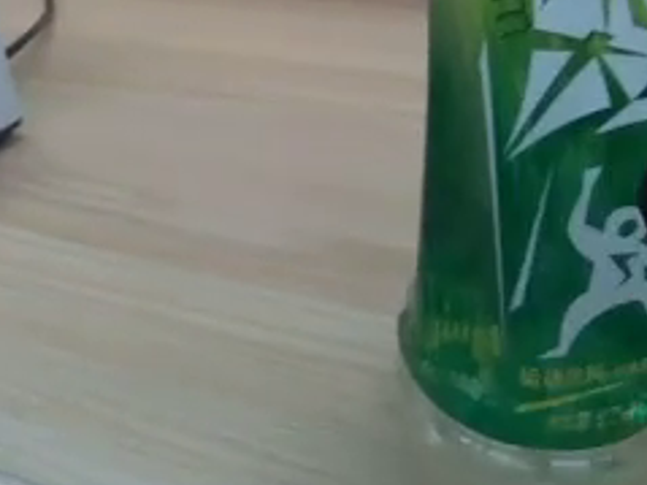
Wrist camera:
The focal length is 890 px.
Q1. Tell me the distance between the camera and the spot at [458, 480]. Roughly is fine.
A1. 239 mm

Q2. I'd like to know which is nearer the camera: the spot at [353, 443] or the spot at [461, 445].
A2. the spot at [461, 445]

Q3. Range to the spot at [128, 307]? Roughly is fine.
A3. 302 mm

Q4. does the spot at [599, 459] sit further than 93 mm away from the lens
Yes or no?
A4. yes

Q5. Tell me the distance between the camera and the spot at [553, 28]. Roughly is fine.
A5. 150 mm

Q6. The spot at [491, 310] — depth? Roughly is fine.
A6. 189 mm

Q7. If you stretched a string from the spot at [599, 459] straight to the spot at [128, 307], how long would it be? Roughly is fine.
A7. 162 mm

